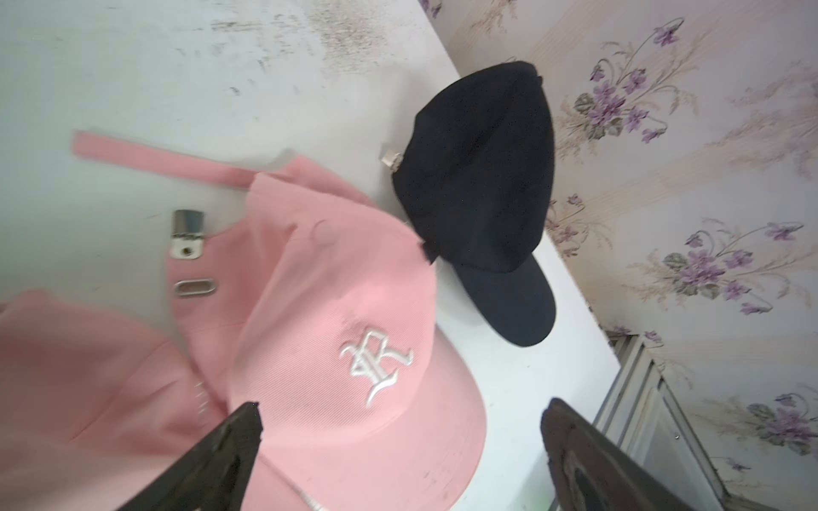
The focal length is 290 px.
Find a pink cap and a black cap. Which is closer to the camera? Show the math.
Pink cap: pixel (313, 336), depth ≈ 18.9 cm
Black cap: pixel (473, 179), depth ≈ 25.8 cm
Depths: 18.9 < 25.8
Answer: pink cap
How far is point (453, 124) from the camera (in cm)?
26.4
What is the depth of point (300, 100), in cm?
28.6
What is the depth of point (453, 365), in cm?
26.1
